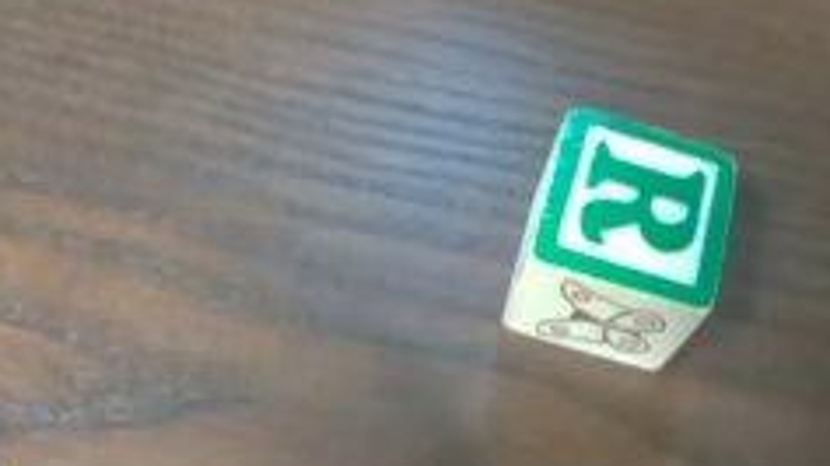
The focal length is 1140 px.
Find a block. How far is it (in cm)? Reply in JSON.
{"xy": [618, 264], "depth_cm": 17.7}
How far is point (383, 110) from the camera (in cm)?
21.8
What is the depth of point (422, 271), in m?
0.203
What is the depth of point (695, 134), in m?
0.228
